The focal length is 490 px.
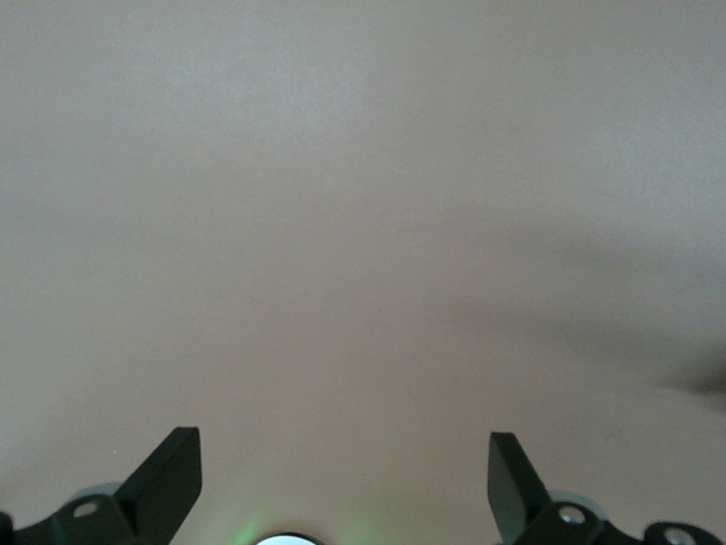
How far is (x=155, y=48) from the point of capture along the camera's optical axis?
57.5 centimetres

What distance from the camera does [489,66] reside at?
53.5cm

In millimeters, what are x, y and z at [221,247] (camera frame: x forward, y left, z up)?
(620, 178, 31)

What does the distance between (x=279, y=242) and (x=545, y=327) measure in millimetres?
344

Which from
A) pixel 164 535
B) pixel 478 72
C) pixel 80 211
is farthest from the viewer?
pixel 80 211

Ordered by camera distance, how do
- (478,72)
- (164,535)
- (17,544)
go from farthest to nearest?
(478,72) > (164,535) > (17,544)

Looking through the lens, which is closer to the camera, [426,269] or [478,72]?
[478,72]

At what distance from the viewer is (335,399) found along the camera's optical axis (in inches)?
25.44

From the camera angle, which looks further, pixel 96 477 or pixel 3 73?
pixel 96 477

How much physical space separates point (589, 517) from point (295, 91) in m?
0.548

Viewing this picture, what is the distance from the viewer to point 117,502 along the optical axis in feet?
0.374

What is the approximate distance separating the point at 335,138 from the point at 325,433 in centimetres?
38.4

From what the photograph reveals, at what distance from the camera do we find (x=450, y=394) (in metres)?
0.626

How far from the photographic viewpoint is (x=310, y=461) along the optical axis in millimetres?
671

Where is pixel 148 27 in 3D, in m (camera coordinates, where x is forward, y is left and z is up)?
(0.570, 0.248, 0.283)

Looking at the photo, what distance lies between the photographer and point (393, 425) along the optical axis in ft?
2.114

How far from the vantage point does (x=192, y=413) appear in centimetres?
67.7

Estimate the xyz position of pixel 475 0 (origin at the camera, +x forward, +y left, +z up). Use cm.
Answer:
(52.2, -12.2, 29.2)

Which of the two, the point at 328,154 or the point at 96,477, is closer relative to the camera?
the point at 328,154

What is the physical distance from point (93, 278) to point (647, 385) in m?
0.724

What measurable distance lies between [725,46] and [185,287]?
0.676 m

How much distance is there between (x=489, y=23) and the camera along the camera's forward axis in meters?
0.525

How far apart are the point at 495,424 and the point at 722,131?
0.428 metres
